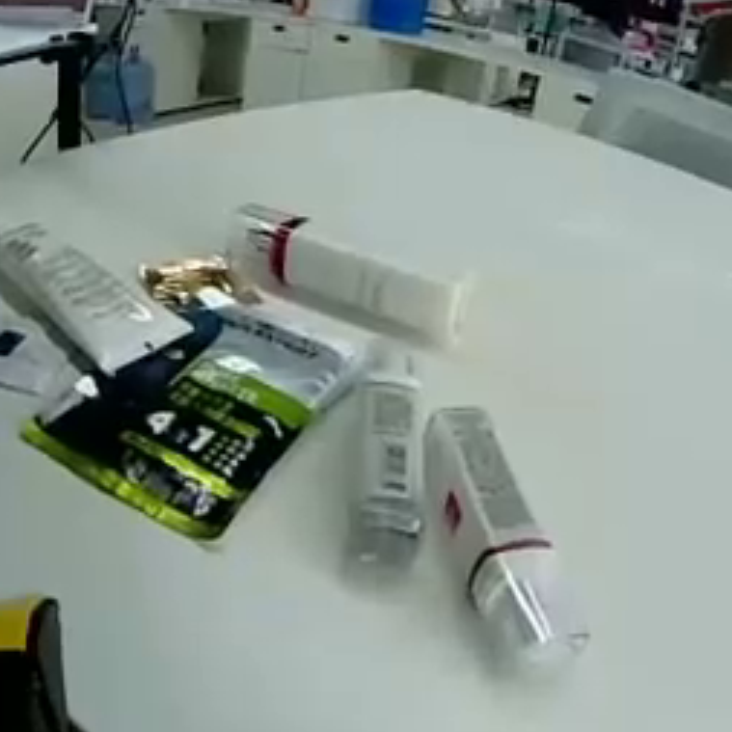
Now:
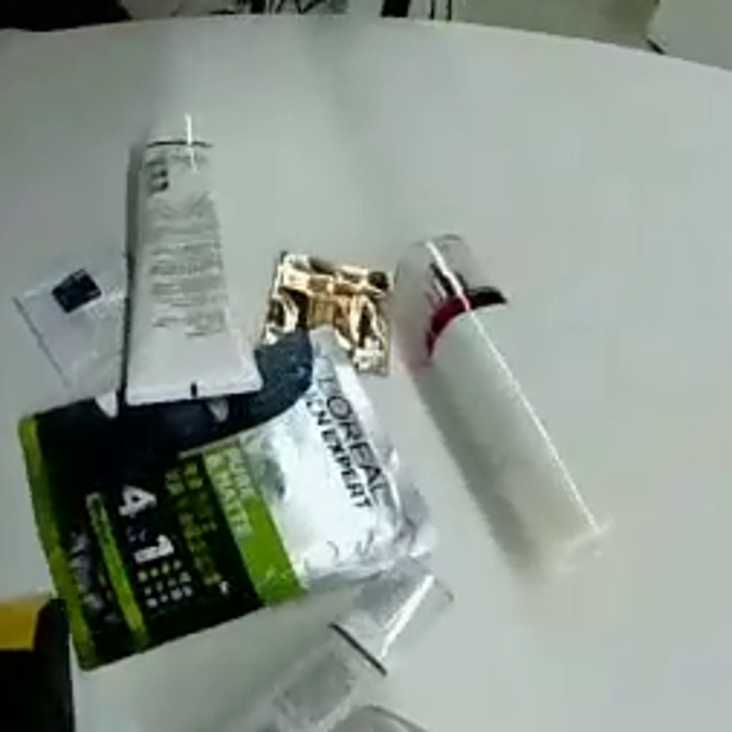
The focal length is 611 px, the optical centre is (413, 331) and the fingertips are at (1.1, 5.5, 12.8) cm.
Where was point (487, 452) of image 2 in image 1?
[357, 303]
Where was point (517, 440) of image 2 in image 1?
[374, 277]
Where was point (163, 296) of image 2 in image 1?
[84, 303]
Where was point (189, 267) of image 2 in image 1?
[90, 283]
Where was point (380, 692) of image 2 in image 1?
[432, 401]
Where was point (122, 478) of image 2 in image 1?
[140, 413]
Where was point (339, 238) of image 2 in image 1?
[168, 253]
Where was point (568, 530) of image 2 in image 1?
[444, 300]
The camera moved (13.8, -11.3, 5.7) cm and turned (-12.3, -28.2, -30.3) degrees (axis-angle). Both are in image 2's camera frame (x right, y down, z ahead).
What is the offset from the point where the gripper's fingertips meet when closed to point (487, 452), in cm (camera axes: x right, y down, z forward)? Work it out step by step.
Same point in image 1: (357, 303)
Lens distortion: small
With the camera's turn undone = (357, 303) rotated by (12.3, 28.2, 30.3) degrees = (725, 222)
Disparity in x = 725 - 487 = 238 px
Pixels from centre = 725 - 413 = 312 px
Depth = (focal length × move right - pixels from centre × move ahead) / disparity = (611 × 13.8 - 312 × 5.7) / 238 = (8431.8 - 1778.4) / 238 = 6653.4 / 238 = 28.0 cm
Right of the camera ≈ 3.4 cm
Down from the camera ≈ 5.7 cm
From the fingertips = (right, down, depth) - fingertips = (3.4, 5.7, 28.0) - (1.1, 5.5, 12.8) = (2.3, 0.2, 15.2) cm
Between the fingers? no
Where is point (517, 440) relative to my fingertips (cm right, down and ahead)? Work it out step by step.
Same point in image 1: (374, 277)
Lens distortion: small
With the camera's turn undone = (374, 277) rotated by (12.3, 28.2, 30.3) degrees = (762, 203)
Disparity in x = 762 - 517 = 245 px
Pixels from centre = 762 - 413 = 349 px
Depth = (focal length × move right - pixels from centre × move ahead) / disparity = (611 × 13.8 - 349 × 5.7) / 245 = (8431.8 - 1989.3) / 245 = 6442.5 / 245 = 26.3 cm
Right of the camera = (x - centre x) × depth / focal length = (517 - 413) × 26.3 / 611 = 4.5 cm
Down from the camera = (y - centre y) × depth / focal length = (440 - 331) × 26.3 / 611 = 4.7 cm
From the fingertips = (right, down, depth) - fingertips = (4.5, 4.7, 26.3) - (1.1, 5.5, 12.8) = (3.4, -0.8, 13.5) cm
Between the fingers? no
